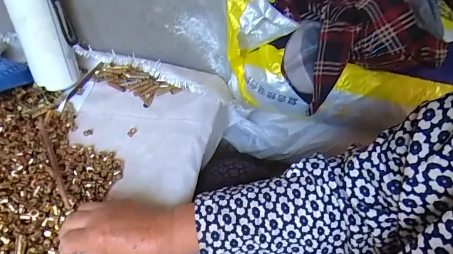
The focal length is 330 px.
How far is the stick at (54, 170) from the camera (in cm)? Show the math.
Edge pixels: (39, 118), (68, 210)
True span: about 13.5 cm
Apparent span = sqrt((68 - 39)^2 + (210 - 118)^2) = 96 px
Depth = focal length * true span / apparent span = 330 * 13.5 / 96 = 46.4 cm
